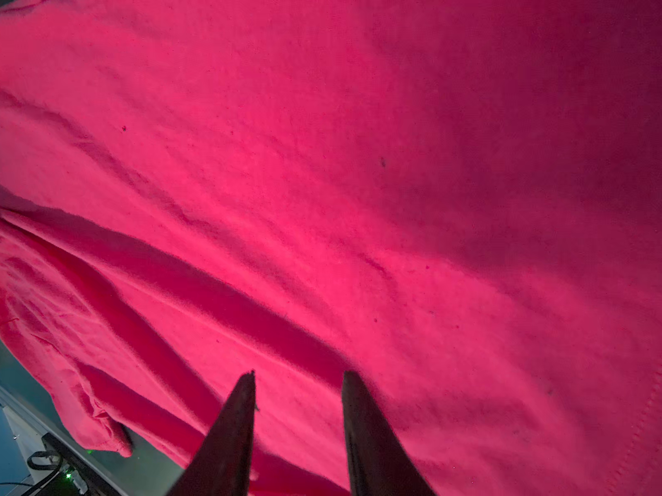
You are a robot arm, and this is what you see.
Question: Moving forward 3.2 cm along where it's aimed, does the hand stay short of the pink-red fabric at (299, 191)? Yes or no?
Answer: yes

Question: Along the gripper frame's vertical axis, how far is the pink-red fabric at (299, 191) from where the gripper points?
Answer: up by 4.7 cm

